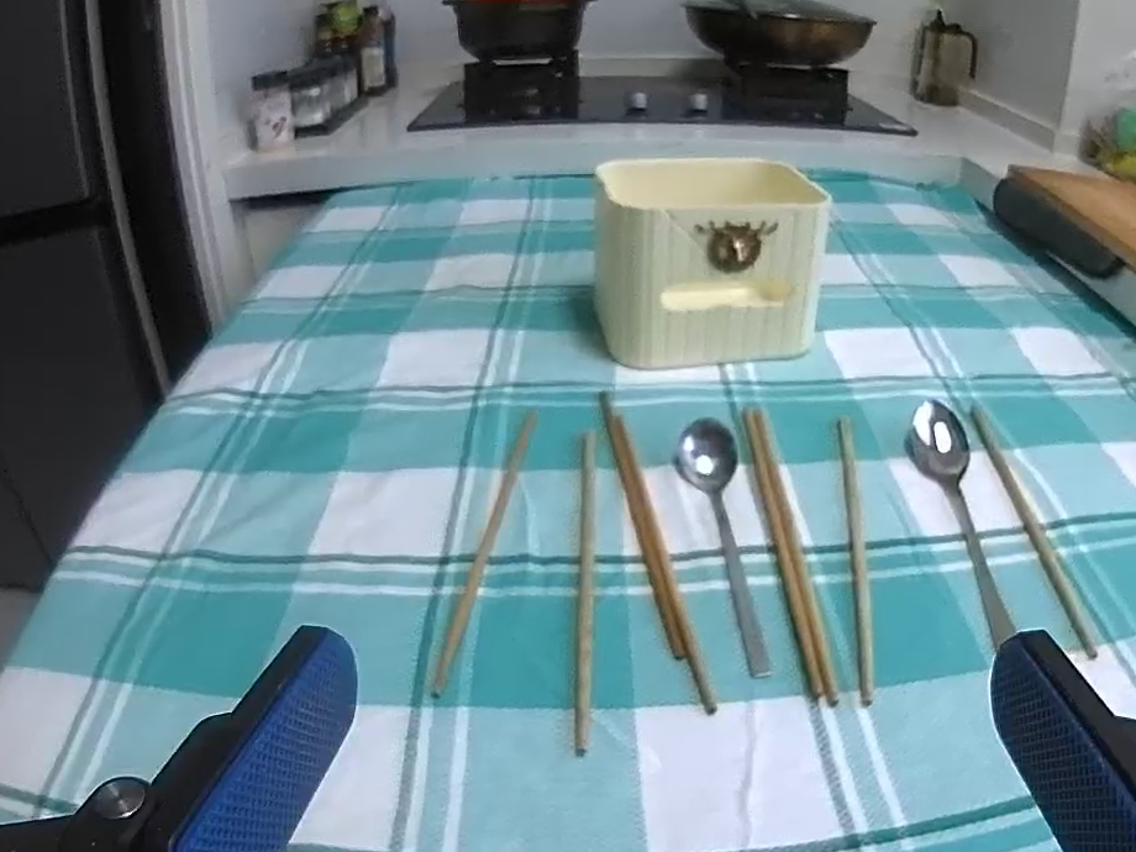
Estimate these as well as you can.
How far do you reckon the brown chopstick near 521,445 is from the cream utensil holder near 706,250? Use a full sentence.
The distance of the brown chopstick near 521,445 from the cream utensil holder near 706,250 is about 0.180m.
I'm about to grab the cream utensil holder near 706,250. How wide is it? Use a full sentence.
The cream utensil holder near 706,250 measures 0.160m across.
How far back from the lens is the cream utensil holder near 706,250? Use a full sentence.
As far as I can tell, the cream utensil holder near 706,250 is 0.509m from the camera.
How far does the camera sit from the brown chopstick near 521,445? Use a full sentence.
Seen from the camera, the brown chopstick near 521,445 lies at a depth of 0.469m.
